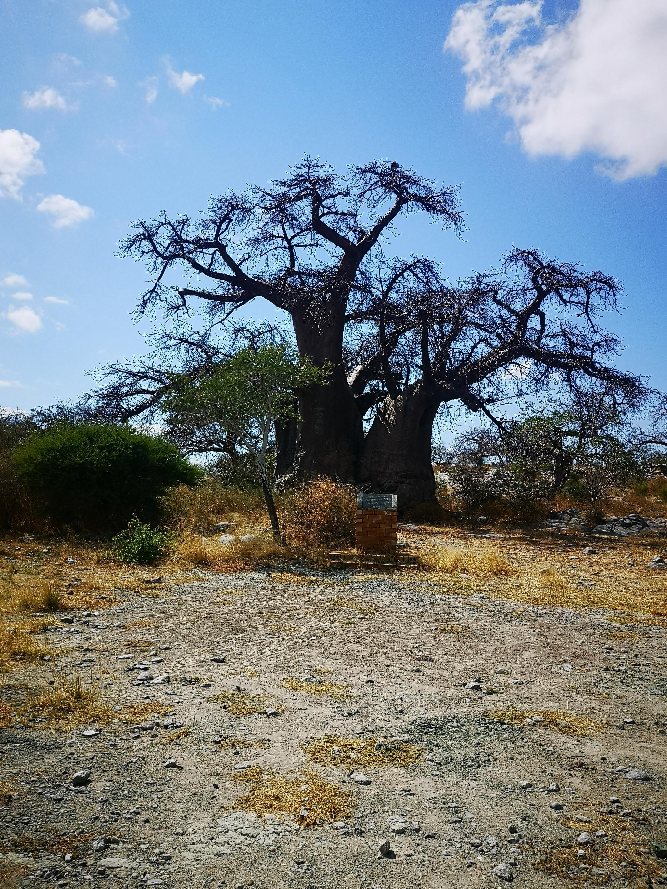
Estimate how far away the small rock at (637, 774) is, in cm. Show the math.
Edges: (624, 773), (651, 776)
Real size ≈ 12.8 cm
Apparent size = √((651 − 624)² + (776 − 773)²) = 27 px
Focal length ≈ 620 px
Distance from the camera = focal length × real size / apparent size = 620 × 12.8 / 27 = 293.9 cm
